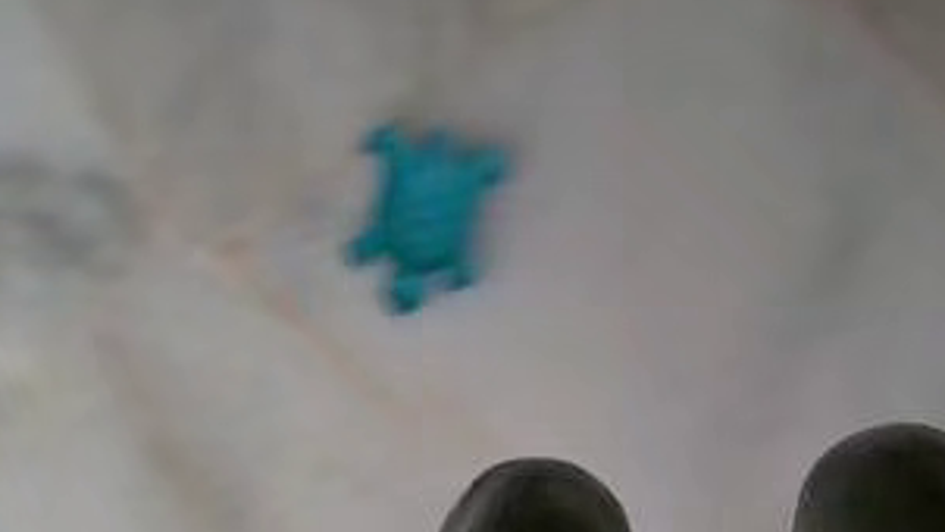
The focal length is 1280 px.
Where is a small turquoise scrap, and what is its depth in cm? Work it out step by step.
Pixel: (423, 214)
Endpoints: (393, 314), (444, 130)
Span in the image = √((444 − 393)² + (314 − 130)²) = 191 px
Real span ≈ 9.5 cm
Depth = focal length × real span / span in the image = 1280 × 9.5 / 191 = 63.7 cm
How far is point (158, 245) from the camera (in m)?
0.648
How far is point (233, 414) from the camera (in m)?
0.641
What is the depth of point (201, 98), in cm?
64.9
